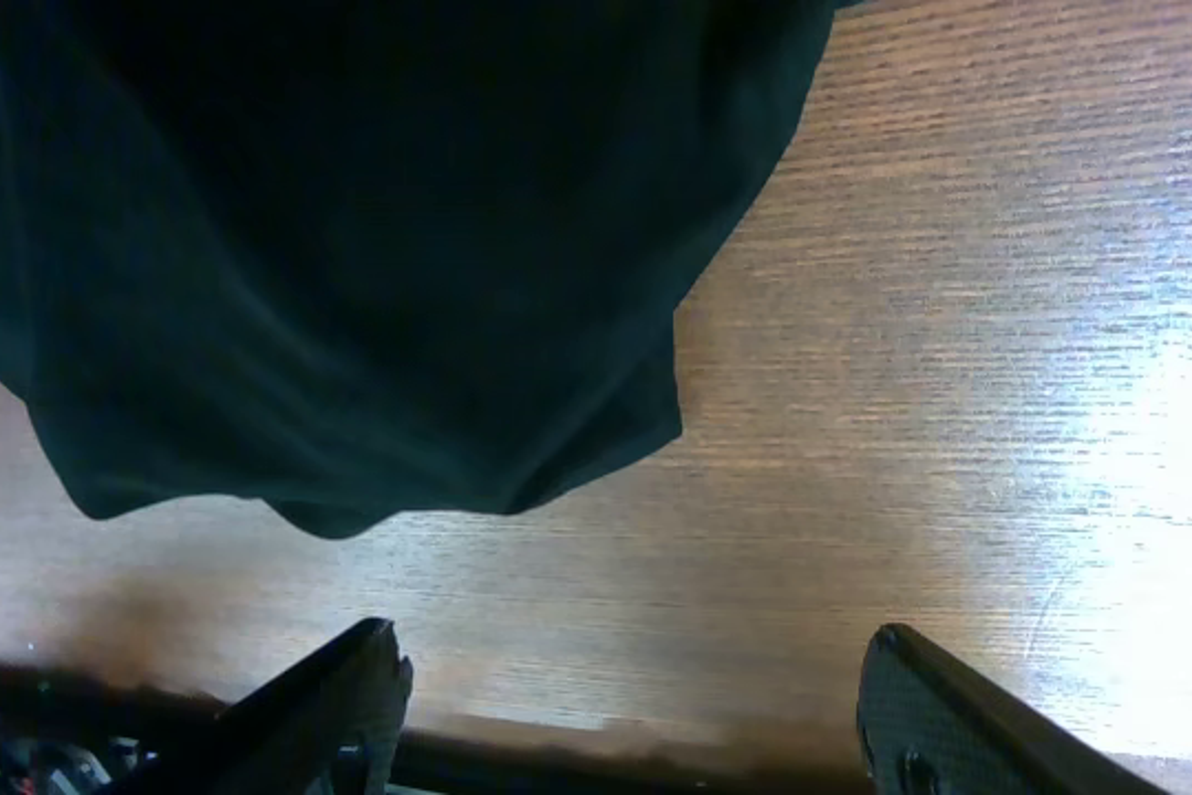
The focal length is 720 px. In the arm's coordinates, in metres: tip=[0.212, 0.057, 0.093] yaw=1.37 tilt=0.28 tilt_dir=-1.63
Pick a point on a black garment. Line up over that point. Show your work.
Black garment: at (332, 228)
Where the gripper would land: (747, 354)
Offset right in the image ≈ -0.103 m
Offset up in the image ≈ 0.031 m
Image right, in the arm's axes = (cos(yaw), sin(yaw)) = (cos(1.37), sin(1.37)) = (0.199, 0.980)
Image up, in the arm's axes = (-sin(yaw), cos(yaw)) = (-0.980, 0.199)
Move = offset right × image right + offset up × image up = -0.103 × (0.199, 0.980) + 0.031 × (-0.980, 0.199) = (-0.051, -0.095) m
New position = tip + move = (0.212, 0.057) + (-0.051, -0.095) = (0.161, -0.038) m
Distance to move = √((-0.051)² + (-0.095)²) = 0.108 m
Lined up to begin with (within 0.02 m)? 0.108 ≥ 0.02, so no
